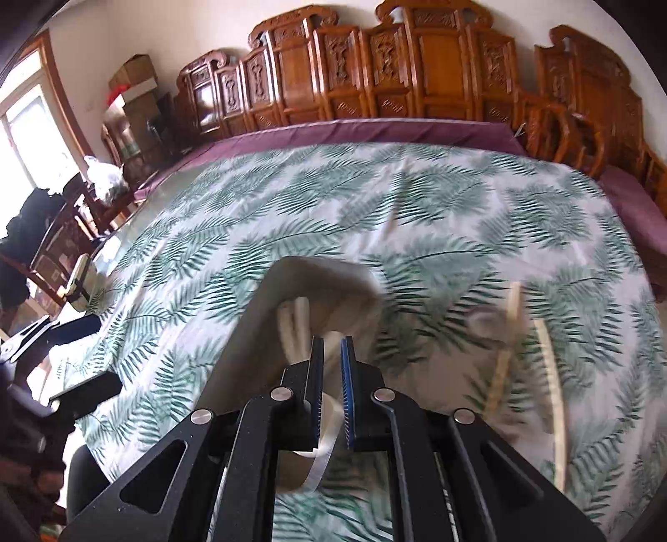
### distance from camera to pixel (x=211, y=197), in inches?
Estimated at 21.2 inches.

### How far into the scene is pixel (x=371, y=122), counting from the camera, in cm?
93.8 centimeters or so.

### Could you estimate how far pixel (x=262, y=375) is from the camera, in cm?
Its depth is about 24.6 centimeters.

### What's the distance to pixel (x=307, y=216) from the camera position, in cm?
Depth: 39.8 centimeters.

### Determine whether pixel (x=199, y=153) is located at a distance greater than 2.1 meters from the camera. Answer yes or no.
no

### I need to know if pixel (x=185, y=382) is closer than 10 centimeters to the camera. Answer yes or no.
no

